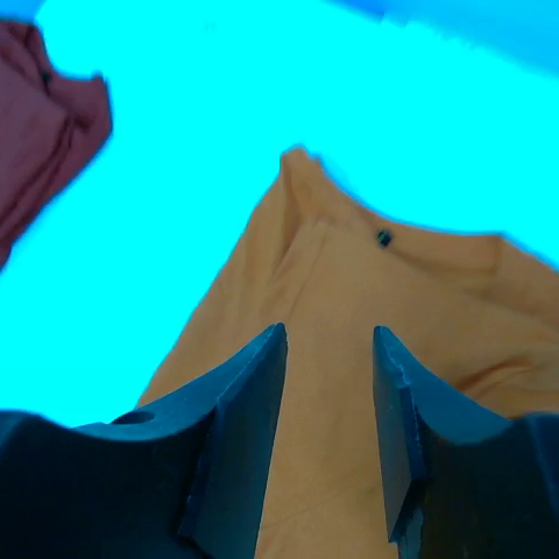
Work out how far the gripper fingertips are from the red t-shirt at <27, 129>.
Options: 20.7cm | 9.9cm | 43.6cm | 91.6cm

43.6cm

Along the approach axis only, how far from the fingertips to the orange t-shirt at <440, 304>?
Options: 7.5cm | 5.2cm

7.5cm

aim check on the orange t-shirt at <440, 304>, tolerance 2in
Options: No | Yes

No

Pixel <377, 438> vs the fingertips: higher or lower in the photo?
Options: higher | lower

lower

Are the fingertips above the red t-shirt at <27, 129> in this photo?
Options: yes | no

no

